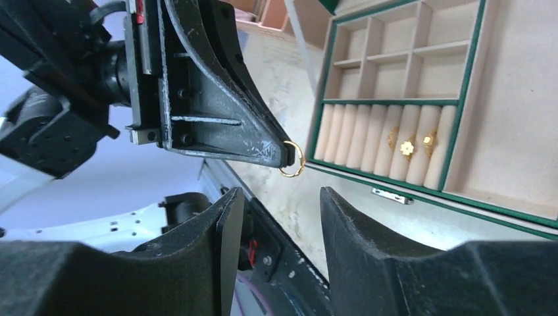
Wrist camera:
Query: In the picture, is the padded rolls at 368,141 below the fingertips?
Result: no
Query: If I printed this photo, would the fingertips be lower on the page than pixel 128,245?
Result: no
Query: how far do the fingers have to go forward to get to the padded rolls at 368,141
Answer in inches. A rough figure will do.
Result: roughly 4in
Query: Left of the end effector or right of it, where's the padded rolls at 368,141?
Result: right
